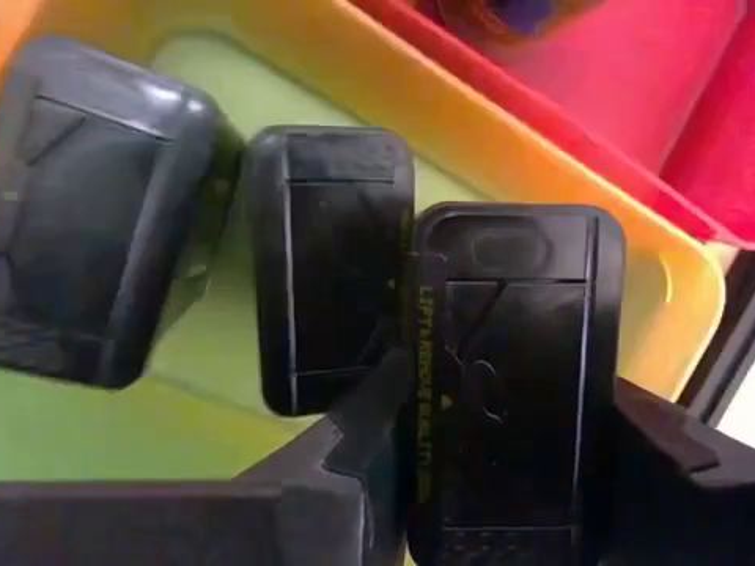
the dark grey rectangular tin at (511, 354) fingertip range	3.5 cm
